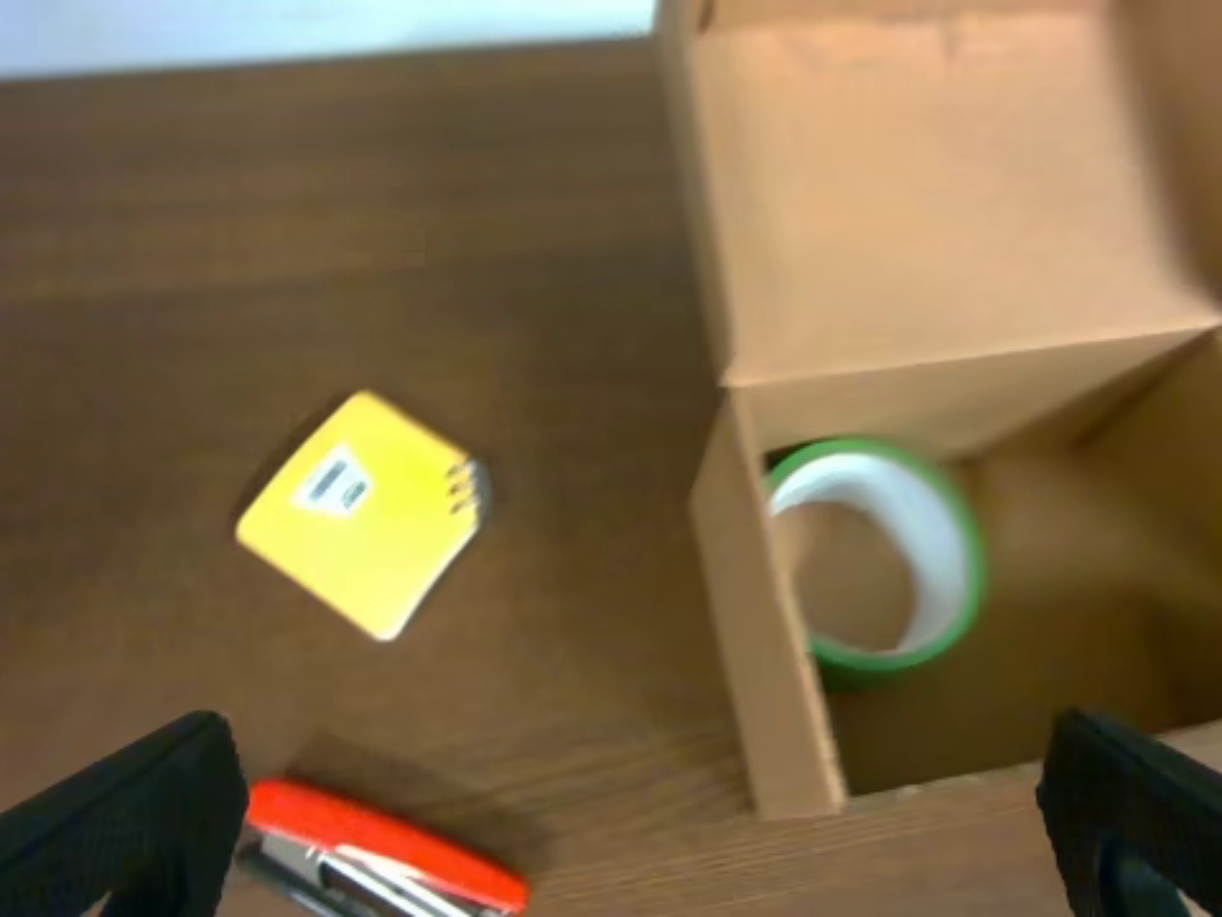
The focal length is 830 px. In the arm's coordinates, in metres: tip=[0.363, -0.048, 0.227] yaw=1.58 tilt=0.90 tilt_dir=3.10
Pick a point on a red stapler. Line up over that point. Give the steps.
Red stapler: at (337, 854)
Where the gripper would land: (608, 821)
Offset right in the picture ≈ -0.093 m
Offset up in the picture ≈ -0.012 m
Picture right, in the arm's axes = (cos(yaw), sin(yaw)) = (cos(1.58), sin(1.58)) = (-0.009, 1.000)
Picture up, in the arm's axes = (-sin(yaw), cos(yaw)) = (-1.000, -0.009)
Move = offset right · picture right + offset up · picture up = -0.093 · (-0.009, 1.000) + (-0.012) · (-1.000, -0.009) = (0.013, -0.093) m
Target = tip + move = (0.363, -0.048) + (0.013, -0.093) = (0.376, -0.141) m
Distance to move = √(0.013² + (-0.093)²) = 0.094 m
Already lined up (within 0.02 m)? 0.094 ≥ 0.02, so no
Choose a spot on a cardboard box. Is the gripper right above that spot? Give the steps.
Cardboard box: at (994, 202)
Where the gripper would land: (608, 821)
Offset right in the picture ≈ 0.132 m
Offset up in the picture ≈ 0.205 m
Picture right, in the arm's axes = (cos(yaw), sin(yaw)) = (cos(1.58), sin(1.58)) = (-0.009, 1.000)
Picture up, in the arm's axes = (-sin(yaw), cos(yaw)) = (-1.000, -0.009)
Move = offset right · picture right + offset up · picture up = 0.132 · (-0.009, 1.000) + 0.205 · (-1.000, -0.009) = (-0.206, 0.130) m
Target = tip + move = (0.363, -0.048) + (-0.206, 0.130) = (0.157, 0.082) m
Distance to move = √((-0.206)² + 0.130²) = 0.244 m
Lined up (within 0.02 m)? 0.244 ≥ 0.02, so no
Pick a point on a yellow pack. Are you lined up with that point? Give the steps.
Yellow pack: at (360, 520)
Where the gripper would land: (608, 821)
Offset right in the picture ≈ -0.105 m
Offset up in the picture ≈ 0.111 m
Picture right, in the arm's axes = (cos(yaw), sin(yaw)) = (cos(1.58), sin(1.58)) = (-0.009, 1.000)
Picture up, in the arm's axes = (-sin(yaw), cos(yaw)) = (-1.000, -0.009)
Move = offset right · picture right + offset up · picture up = -0.105 · (-0.009, 1.000) + 0.111 · (-1.000, -0.009) = (-0.110, -0.106) m
Target = tip + move = (0.363, -0.048) + (-0.110, -0.106) = (0.253, -0.154) m
Distance to move = √((-0.110)² + (-0.106)²) = 0.153 m
Lined up (within 0.02 m)? 0.153 ≥ 0.02, so no
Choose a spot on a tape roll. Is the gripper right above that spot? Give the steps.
Tape roll: at (864, 475)
Where the gripper would land: (608, 821)
Offset right in the picture ≈ 0.098 m
Offset up in the picture ≈ 0.129 m
Picture right, in the arm's axes = (cos(yaw), sin(yaw)) = (cos(1.58), sin(1.58)) = (-0.009, 1.000)
Picture up, in the arm's axes = (-sin(yaw), cos(yaw)) = (-1.000, -0.009)
Move = offset right · picture right + offset up · picture up = 0.098 · (-0.009, 1.000) + 0.129 · (-1.000, -0.009) = (-0.130, 0.097) m
Target = tip + move = (0.363, -0.048) + (-0.130, 0.097) = (0.233, 0.049) m
Distance to move = √((-0.130)² + 0.097²) = 0.162 m
Lined up (within 0.02 m)? 0.162 ≥ 0.02, so no
